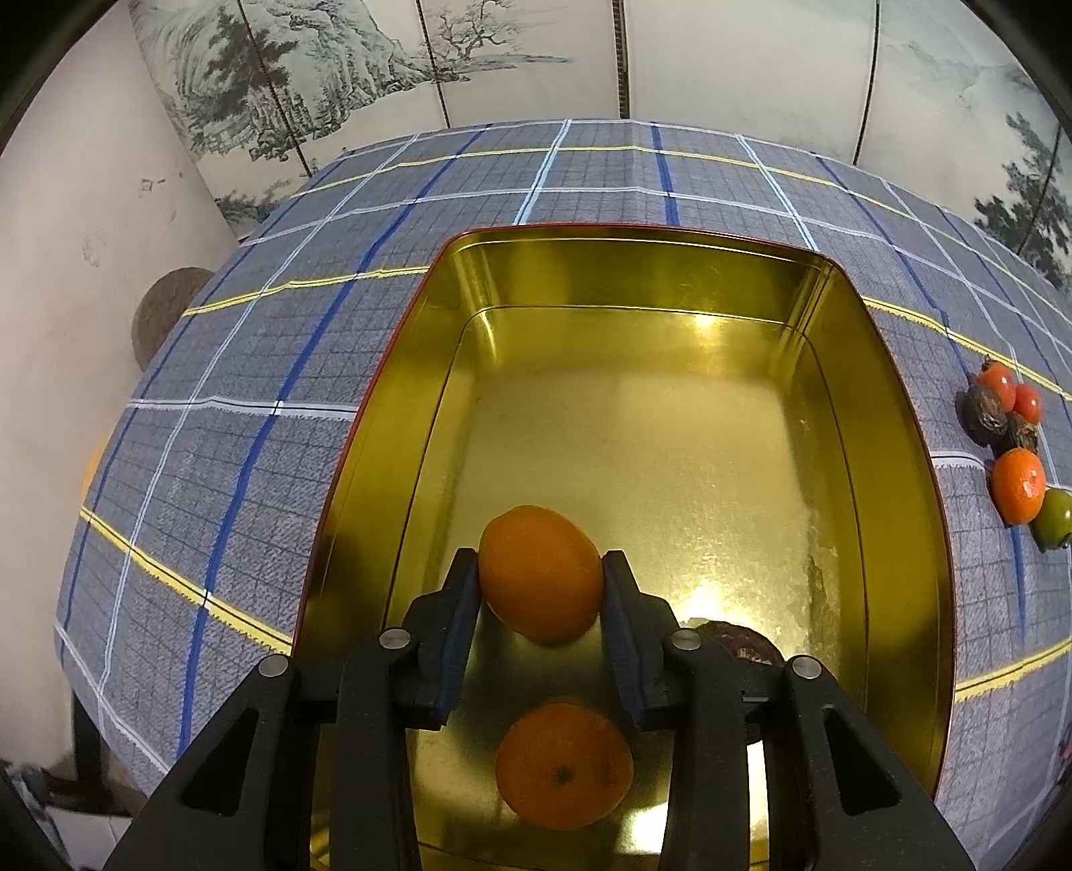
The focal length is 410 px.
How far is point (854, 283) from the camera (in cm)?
19.1
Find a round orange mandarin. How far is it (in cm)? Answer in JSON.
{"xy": [541, 573], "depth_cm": 9.9}
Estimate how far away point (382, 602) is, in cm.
12.8
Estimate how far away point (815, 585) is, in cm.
11.7
